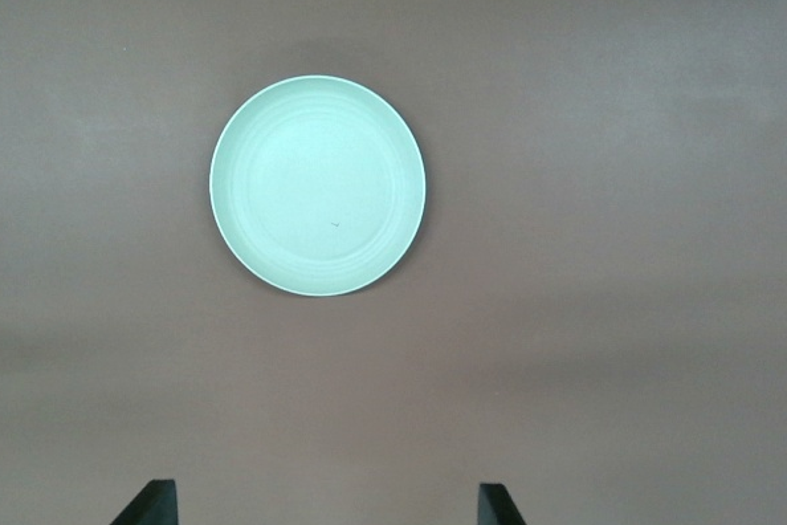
How much should the claw move across and up or down to aim at the bare pale green plate at (319, 186)? Answer: left by 3.6 centimeters; up by 14.5 centimeters
Looking at this photo, what's the depth of the bare pale green plate at (319, 186)? Answer: 55.7 centimeters
